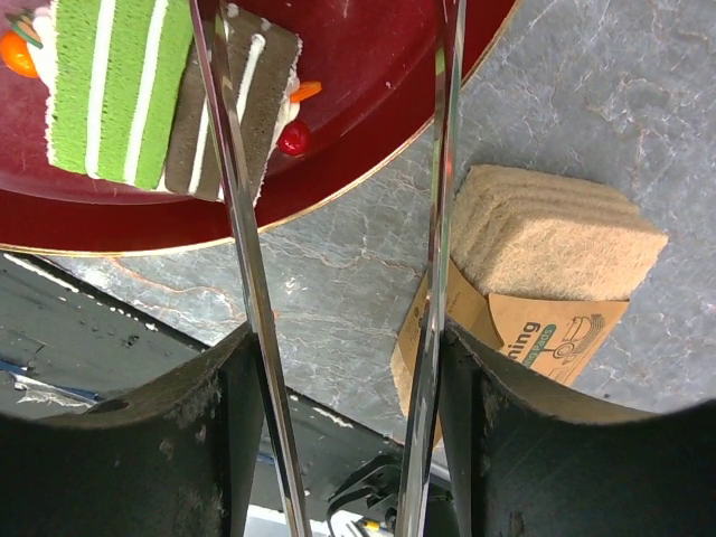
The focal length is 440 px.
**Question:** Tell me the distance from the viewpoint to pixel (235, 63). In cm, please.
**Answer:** The camera is 14.0 centimeters from pixel (235, 63).

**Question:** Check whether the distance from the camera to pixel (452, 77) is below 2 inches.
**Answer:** no

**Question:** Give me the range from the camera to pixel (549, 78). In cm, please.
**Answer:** Roughly 20.4 centimeters from the viewpoint.

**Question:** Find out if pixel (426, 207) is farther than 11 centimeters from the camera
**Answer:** yes

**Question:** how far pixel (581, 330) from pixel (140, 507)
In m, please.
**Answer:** About 0.228 meters apart.

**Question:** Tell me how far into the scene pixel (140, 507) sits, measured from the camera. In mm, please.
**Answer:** Pixel (140, 507) sits about 61 millimeters away.

